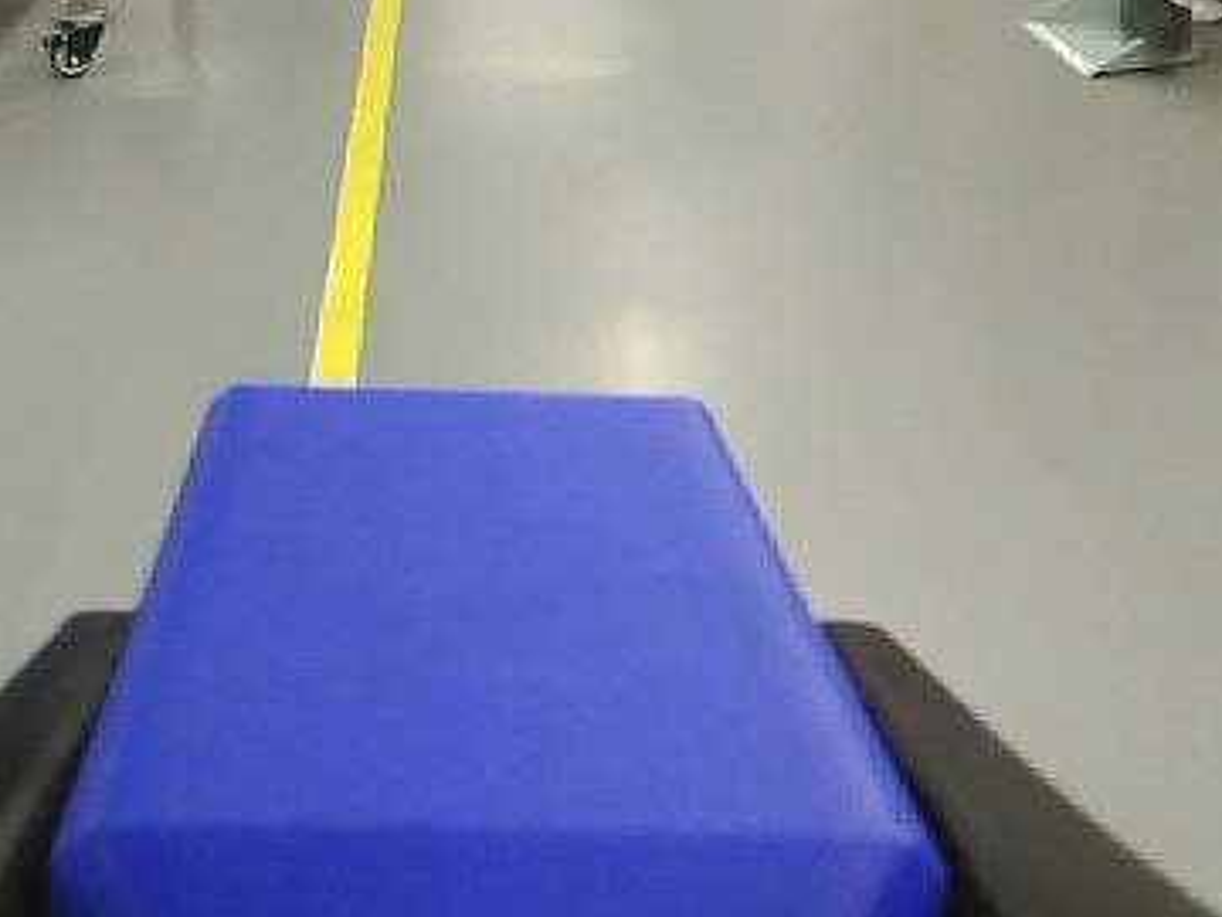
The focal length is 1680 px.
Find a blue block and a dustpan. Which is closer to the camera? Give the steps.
Blue block: pixel (497, 854), depth ≈ 8.8 cm
Dustpan: pixel (1121, 22), depth ≈ 304.0 cm
Compare the depths: 8.8 < 304.0
Closer: blue block
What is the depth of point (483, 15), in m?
3.05
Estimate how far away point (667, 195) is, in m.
2.45
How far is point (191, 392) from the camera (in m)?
1.95
